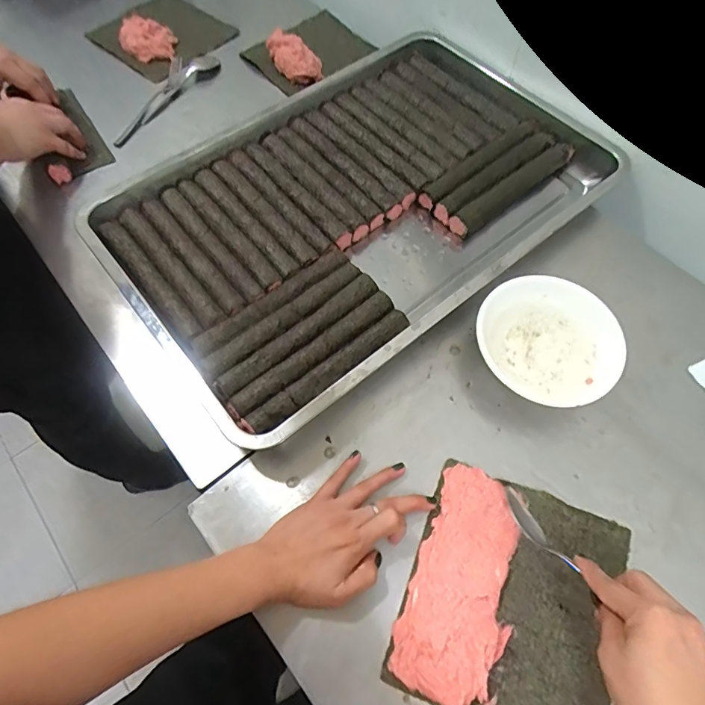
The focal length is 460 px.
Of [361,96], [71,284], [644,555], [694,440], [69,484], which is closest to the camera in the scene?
[644,555]

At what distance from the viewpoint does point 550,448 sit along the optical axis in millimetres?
467

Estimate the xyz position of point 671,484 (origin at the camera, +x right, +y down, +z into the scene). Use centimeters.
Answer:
(30.8, 12.8, 45.0)

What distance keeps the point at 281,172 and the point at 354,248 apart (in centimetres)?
13.4

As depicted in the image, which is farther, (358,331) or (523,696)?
(358,331)

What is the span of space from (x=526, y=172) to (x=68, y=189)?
592 mm

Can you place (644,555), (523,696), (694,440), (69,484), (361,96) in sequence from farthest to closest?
(69,484) > (361,96) > (694,440) > (644,555) > (523,696)

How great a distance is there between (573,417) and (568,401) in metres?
0.046

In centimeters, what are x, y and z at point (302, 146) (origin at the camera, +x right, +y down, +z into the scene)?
(-6.5, -27.2, 61.1)

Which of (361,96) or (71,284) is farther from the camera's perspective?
(361,96)

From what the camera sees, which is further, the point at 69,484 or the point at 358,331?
the point at 69,484

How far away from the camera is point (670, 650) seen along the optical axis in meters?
0.278

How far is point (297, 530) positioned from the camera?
0.408 m

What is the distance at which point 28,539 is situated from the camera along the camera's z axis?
122.2cm

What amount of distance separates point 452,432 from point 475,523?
0.292ft

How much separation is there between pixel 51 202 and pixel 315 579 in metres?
0.562

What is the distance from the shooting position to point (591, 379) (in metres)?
0.465

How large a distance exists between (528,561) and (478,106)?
0.586 m

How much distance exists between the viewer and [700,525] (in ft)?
1.429

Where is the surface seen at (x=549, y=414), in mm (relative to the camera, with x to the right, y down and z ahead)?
(202, 64, 478)

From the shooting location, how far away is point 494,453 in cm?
46.5

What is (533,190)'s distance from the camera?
0.624 metres

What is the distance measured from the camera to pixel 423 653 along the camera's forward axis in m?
0.379
